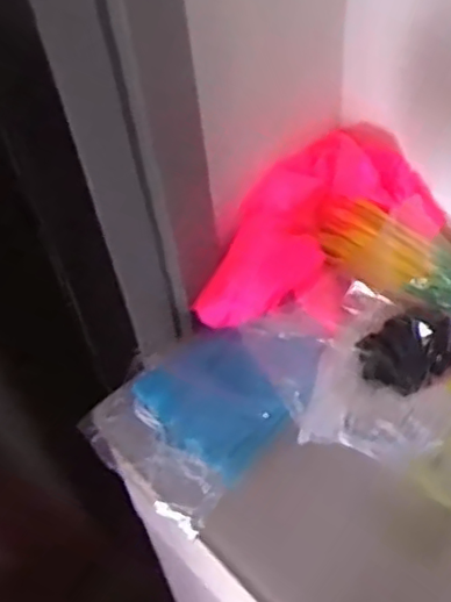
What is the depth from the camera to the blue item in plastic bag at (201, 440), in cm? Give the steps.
Opposite edges: (313, 335), (163, 507)
True size across the view ≈ 19.0 cm
Apparent size = √((313 - 163)² + (507 - 335)²) = 228 px
Focal length ≈ 720 px
Distance from the camera = focal length × true size / apparent size = 720 × 19.0 / 228 = 60.0 cm
